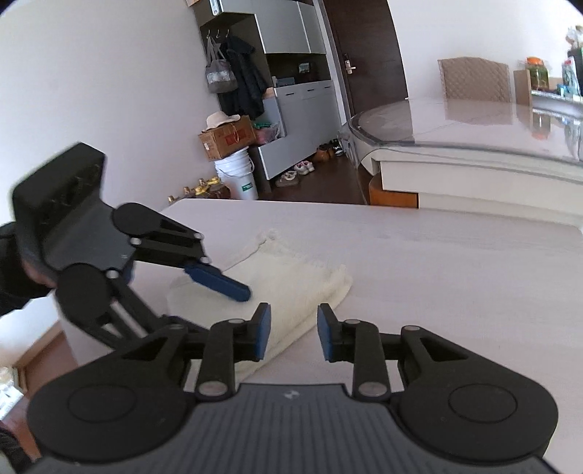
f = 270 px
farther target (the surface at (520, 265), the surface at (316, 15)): the surface at (316, 15)
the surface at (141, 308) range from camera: 163 millimetres
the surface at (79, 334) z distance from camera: 265 millimetres
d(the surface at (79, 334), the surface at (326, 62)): 3621 millimetres
